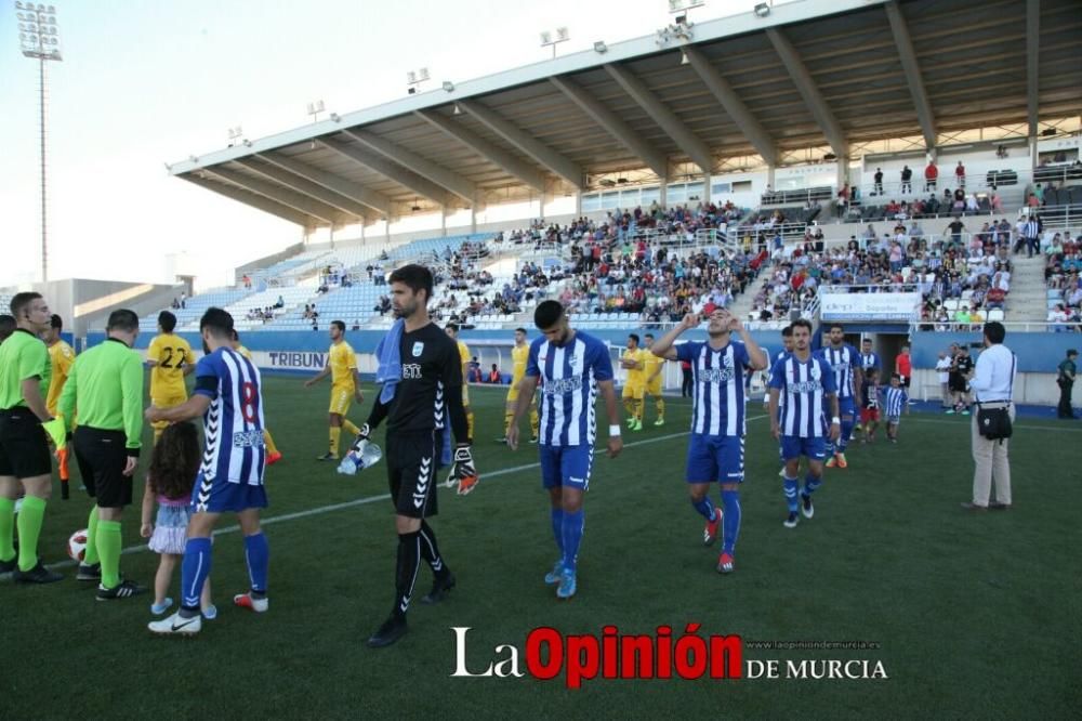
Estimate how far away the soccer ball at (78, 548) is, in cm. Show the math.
Edge pixels: (78, 530), (78, 562)
Physical size: about 24.7 cm
Apparent size = 562 - 530 = 32 px
Focal length: about 710 px
Distance from the camera = focal length * physical size / apparent size = 710 * 24.7 / 32 = 548.0 cm
